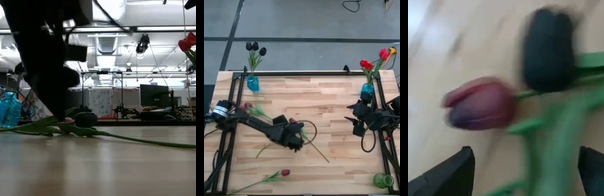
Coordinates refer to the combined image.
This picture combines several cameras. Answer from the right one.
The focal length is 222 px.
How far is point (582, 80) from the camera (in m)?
0.136
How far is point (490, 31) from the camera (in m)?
0.169
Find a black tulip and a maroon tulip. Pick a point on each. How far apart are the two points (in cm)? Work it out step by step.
Black tulip: pixel (547, 39), depth ≈ 10.9 cm
Maroon tulip: pixel (480, 104), depth ≈ 12.9 cm
Gap in the image plane ≈ 4.7 cm
Depth gap = 12.9 − 10.9 = 2.0 cm
Straight-line distance = √(gap in the image plane² + depth gap²) = √(4.7² + 2.0²) = 5.1 cm
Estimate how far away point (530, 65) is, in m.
0.113
